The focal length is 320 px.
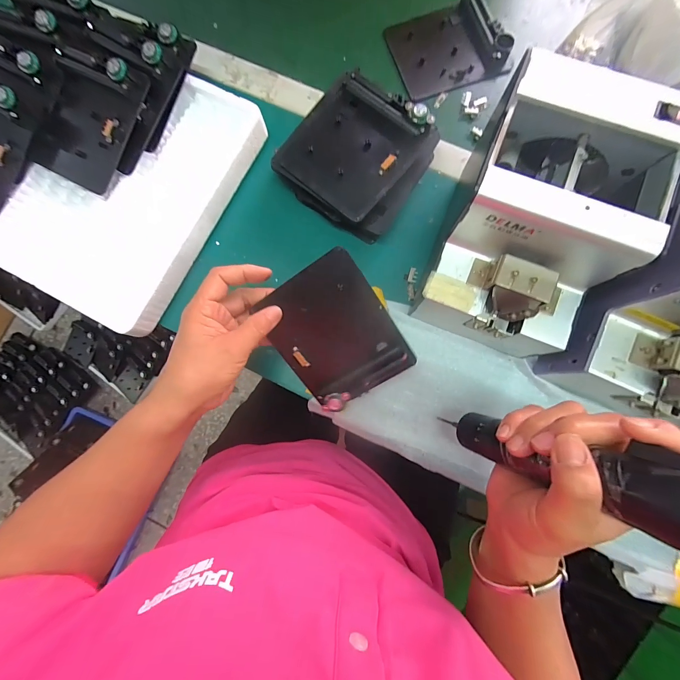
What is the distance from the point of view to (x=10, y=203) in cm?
35.8

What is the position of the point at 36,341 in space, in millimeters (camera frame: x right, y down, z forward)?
(-1043, 6, 1091)

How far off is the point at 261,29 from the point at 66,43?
0.22 m

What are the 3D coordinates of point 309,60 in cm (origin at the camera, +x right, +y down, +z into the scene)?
(-3.9, -35.2, 40.0)

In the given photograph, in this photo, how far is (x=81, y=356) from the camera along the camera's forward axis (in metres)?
1.07

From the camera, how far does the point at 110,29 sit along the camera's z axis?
1.091 feet

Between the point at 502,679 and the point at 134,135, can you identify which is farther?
the point at 134,135

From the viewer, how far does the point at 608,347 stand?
10.08 inches

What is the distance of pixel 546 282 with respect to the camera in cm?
24.5

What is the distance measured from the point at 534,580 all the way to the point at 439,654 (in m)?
0.09

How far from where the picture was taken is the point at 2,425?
1054mm

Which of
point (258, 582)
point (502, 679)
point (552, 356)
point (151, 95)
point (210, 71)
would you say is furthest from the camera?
point (210, 71)

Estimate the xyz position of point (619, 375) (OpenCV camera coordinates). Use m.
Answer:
(0.222, 0.028, 0.253)

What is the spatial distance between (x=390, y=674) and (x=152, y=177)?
18.99 inches

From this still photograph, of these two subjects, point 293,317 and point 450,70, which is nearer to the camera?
point 293,317

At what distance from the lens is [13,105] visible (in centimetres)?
32.1

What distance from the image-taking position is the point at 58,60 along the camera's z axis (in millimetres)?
331

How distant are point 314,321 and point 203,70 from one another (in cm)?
34.8

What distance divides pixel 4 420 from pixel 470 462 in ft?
4.69

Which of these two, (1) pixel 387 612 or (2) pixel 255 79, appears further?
(2) pixel 255 79

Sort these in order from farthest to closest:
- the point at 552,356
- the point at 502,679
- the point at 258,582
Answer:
the point at 552,356, the point at 502,679, the point at 258,582

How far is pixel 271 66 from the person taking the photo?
1.301 ft

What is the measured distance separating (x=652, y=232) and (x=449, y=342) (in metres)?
0.17
